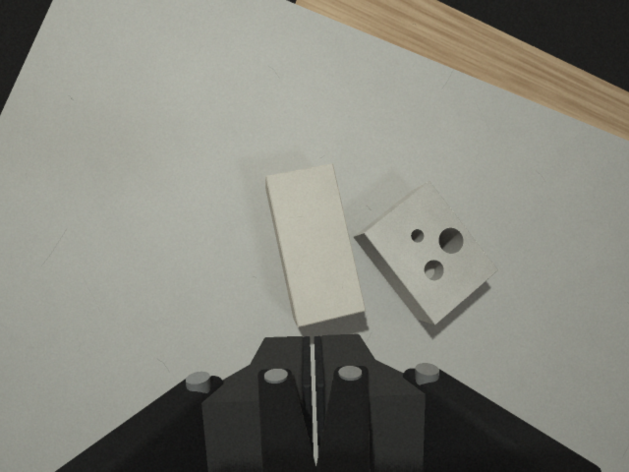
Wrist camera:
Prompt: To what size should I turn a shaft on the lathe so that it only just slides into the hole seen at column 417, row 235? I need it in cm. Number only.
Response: 0.9

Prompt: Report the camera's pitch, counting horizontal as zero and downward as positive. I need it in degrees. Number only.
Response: 82

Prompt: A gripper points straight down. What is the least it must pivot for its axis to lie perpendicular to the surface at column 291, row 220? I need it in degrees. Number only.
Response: 0

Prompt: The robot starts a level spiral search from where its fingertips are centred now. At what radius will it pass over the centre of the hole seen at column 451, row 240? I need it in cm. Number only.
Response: 12.5

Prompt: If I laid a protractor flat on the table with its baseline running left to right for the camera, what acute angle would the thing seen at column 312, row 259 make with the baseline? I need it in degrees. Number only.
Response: 78

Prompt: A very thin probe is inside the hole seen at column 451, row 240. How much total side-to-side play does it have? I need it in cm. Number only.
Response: 1.8

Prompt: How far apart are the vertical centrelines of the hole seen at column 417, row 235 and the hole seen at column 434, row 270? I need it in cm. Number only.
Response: 2.6

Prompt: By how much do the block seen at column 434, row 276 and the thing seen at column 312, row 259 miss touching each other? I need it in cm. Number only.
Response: 1.2

